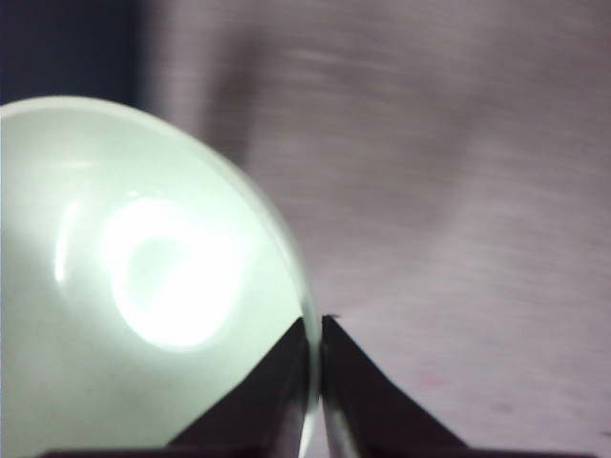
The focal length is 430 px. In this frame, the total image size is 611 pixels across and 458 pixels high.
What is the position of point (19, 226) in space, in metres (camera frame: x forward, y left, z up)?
(0.144, 0.098, 0.000)

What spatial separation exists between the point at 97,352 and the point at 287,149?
13.3 centimetres

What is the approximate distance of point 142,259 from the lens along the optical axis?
162mm

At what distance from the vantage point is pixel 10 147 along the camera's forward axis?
0.416ft

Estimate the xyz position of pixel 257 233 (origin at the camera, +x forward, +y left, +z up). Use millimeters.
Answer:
(148, 19, -2)

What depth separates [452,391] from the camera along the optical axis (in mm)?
237

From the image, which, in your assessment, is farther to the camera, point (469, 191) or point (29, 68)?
point (29, 68)

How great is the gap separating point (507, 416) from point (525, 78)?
173 millimetres

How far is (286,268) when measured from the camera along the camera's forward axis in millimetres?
135

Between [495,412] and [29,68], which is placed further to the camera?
[29,68]

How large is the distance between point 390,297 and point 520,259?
68 mm

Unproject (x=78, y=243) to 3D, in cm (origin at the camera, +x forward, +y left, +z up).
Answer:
(15.6, 8.4, -0.6)

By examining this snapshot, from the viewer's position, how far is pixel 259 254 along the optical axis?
0.150 metres

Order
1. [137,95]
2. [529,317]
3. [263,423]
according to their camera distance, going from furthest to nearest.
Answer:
[137,95] > [529,317] > [263,423]

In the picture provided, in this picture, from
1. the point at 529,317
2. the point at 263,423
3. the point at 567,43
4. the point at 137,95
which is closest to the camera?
the point at 263,423

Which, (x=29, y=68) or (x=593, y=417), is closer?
(x=593, y=417)

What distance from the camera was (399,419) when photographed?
0.074 m

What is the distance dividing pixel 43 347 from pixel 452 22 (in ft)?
0.727

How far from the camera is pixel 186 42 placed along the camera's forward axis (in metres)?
0.236

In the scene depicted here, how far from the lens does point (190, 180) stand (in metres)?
0.145

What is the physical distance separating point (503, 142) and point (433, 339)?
0.108 metres

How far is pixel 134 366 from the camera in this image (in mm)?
163

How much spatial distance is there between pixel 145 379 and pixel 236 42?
0.171 metres
